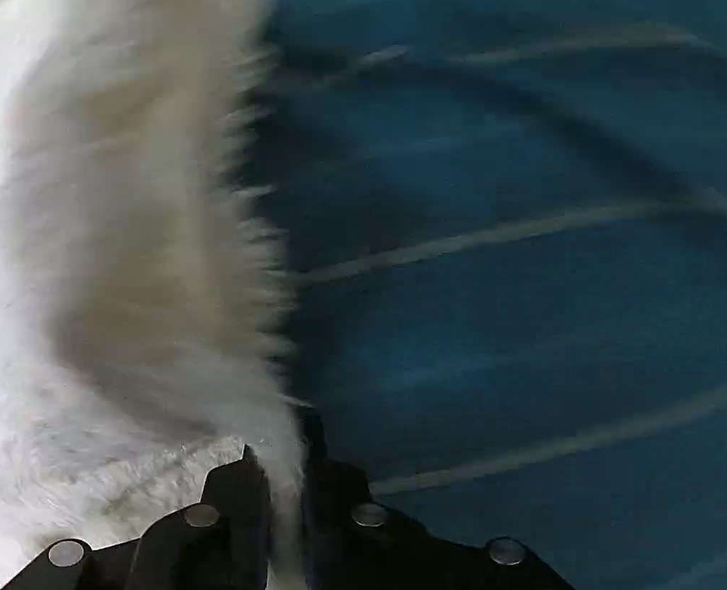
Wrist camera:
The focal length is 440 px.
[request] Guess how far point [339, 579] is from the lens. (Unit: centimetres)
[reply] Approx. 6.2cm
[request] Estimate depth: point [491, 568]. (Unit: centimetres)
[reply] Approx. 6.3cm
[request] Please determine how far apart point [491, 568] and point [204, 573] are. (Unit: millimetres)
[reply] Approx. 50mm
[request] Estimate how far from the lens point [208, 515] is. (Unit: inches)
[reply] Approx. 2.7in
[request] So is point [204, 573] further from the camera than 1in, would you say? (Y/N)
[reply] Y
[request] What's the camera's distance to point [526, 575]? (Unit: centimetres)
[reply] Approx. 6.1cm
